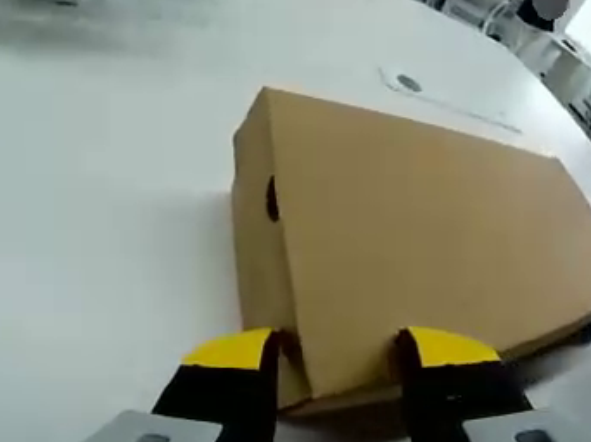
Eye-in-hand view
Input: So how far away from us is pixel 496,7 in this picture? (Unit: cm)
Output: That's 262.6 cm.
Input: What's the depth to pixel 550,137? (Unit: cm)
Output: I'd say 59.0 cm.
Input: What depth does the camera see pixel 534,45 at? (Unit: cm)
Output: Somewhere near 301.3 cm.
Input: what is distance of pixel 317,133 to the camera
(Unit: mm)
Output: 166 mm, roughly.
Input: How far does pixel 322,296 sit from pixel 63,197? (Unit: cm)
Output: Estimated: 18.4 cm.
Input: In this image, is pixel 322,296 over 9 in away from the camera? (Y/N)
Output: N
